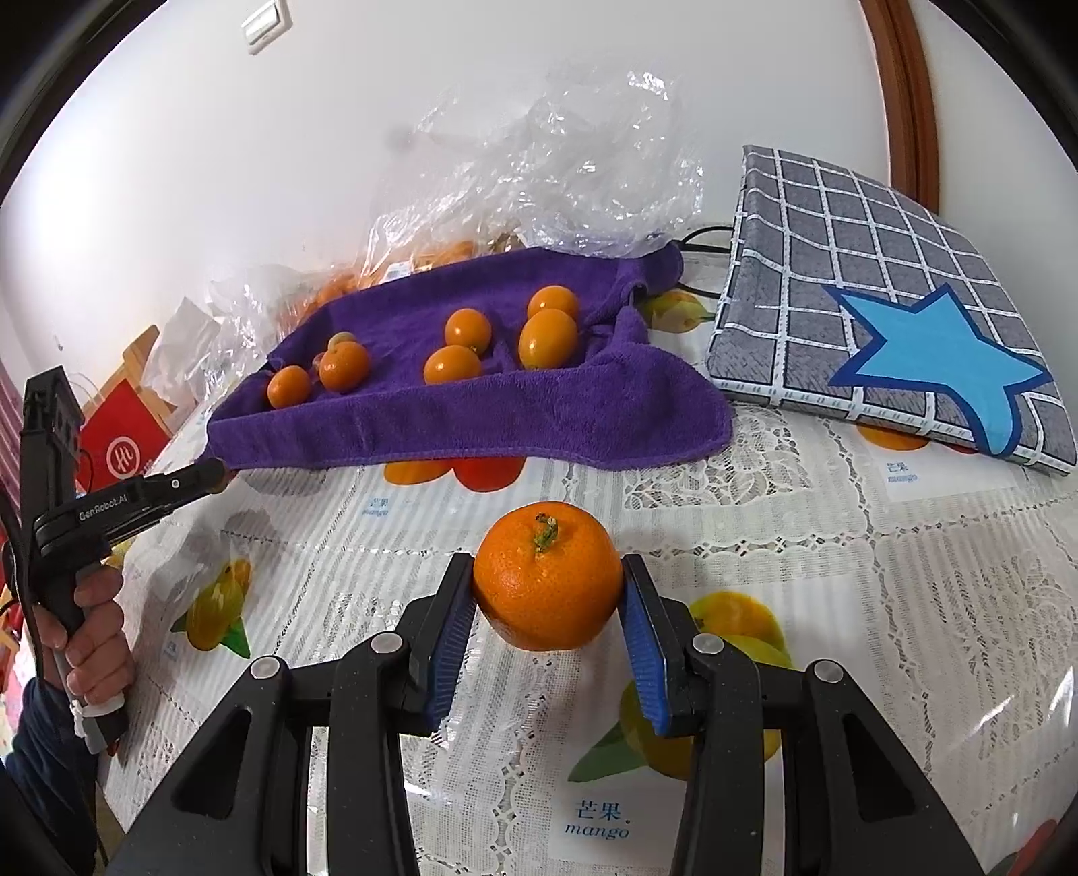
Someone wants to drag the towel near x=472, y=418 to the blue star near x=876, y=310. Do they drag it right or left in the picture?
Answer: right
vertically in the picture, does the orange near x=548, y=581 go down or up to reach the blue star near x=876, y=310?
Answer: up
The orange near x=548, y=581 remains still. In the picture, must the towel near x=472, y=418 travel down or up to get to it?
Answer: down
